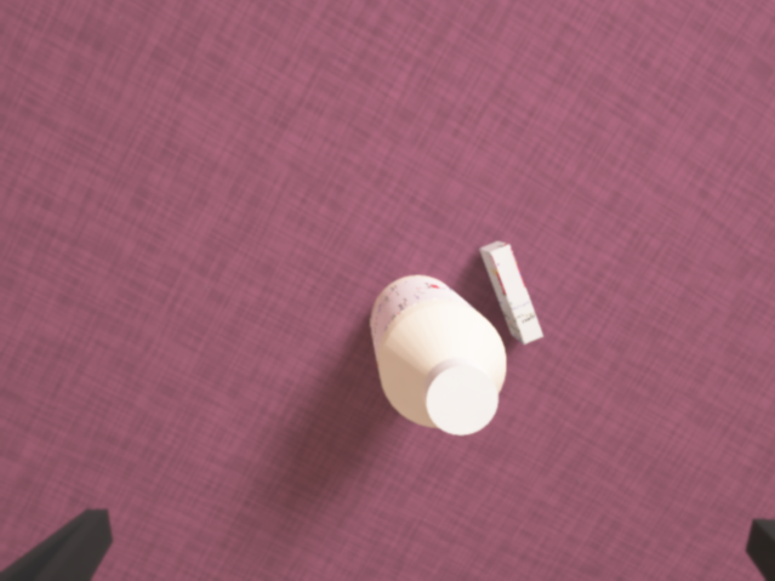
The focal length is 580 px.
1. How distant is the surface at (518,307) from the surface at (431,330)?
0.12 m
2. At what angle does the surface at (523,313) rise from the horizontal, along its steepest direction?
0°
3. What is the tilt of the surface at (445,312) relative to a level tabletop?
59°
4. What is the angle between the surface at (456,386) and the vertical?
90°
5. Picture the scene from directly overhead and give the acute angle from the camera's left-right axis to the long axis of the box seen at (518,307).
68°
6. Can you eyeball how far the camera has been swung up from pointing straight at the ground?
10°
